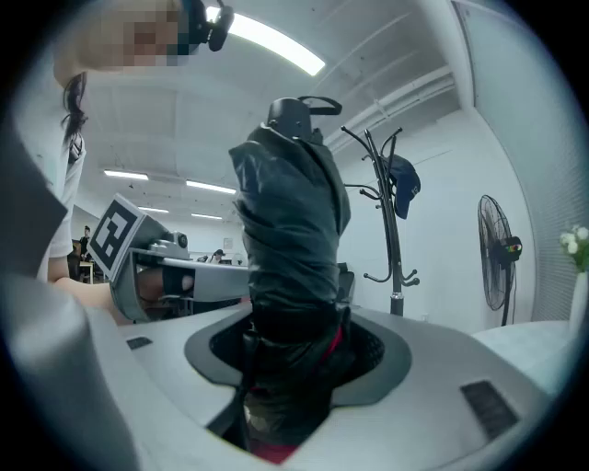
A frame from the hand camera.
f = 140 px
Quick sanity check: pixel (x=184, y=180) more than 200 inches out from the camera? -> No.
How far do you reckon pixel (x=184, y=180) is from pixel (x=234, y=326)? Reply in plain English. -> They're about 188.1 inches apart.
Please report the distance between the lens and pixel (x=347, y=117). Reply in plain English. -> I'd estimate 67.7 inches.
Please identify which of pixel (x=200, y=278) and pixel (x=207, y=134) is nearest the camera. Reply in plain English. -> Pixel (x=200, y=278).
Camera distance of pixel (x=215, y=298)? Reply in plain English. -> 4.3 inches or so.
